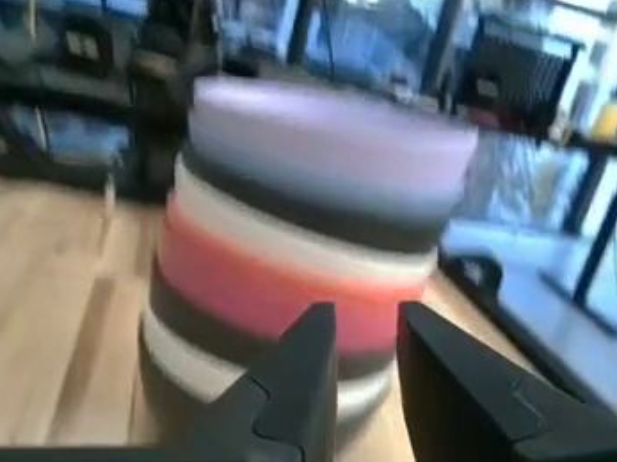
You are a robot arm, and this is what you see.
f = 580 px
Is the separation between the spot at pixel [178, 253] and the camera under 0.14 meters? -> No.
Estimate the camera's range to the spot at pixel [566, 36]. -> Around 2.433 meters.
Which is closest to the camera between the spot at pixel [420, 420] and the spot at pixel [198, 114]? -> I'd say the spot at pixel [420, 420].
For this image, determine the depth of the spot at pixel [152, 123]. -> 0.720 meters.
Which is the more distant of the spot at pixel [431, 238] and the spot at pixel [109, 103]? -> The spot at pixel [109, 103].
